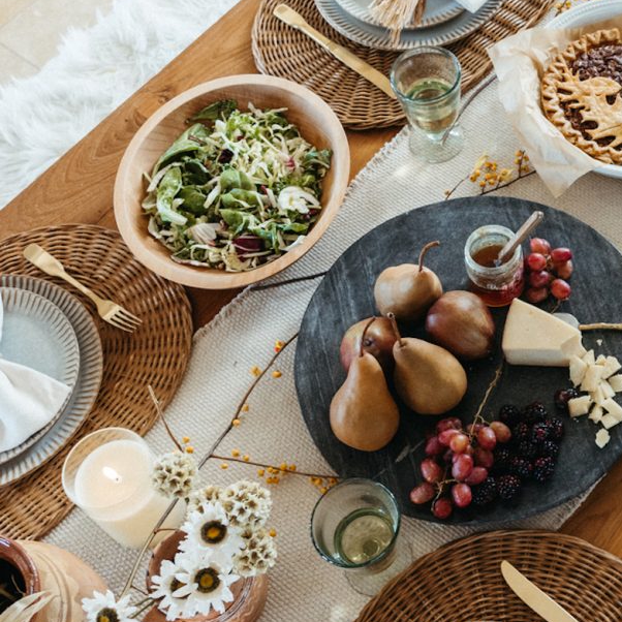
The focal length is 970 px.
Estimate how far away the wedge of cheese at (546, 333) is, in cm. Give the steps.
Edge pixels: (503, 333), (580, 333)
Physical span ≈ 9.2 cm
Span in the image = 580 - 503 = 77 px
Distance from the camera = focal length · physical span / span in the image = 970 · 9.2 / 77 = 115.9 cm
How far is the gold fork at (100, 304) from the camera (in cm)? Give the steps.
Edge pixels: (24, 249), (135, 330)
Physical span ≈ 19.2 cm
Span in the image = √((135 - 24)² + (330 - 249)²) = 137 px
Distance from the camera = focal length · physical span / span in the image = 970 · 19.2 / 137 = 135.9 cm
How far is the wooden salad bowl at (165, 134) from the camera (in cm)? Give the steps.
Edge pixels: (115, 182), (349, 182)
Physical span ≈ 32.7 cm
Span in the image = 349 - 115 = 234 px
Distance from the camera = focal length · physical span / span in the image = 970 · 32.7 / 234 = 135.6 cm
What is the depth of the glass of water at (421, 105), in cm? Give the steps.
Edge pixels: (425, 47), (426, 163)
Physical span ≈ 16.7 cm
Span in the image = √((426 - 425)² + (163 - 47)²) = 116 px
Distance from the camera = focal length · physical span / span in the image = 970 · 16.7 / 116 = 139.6 cm
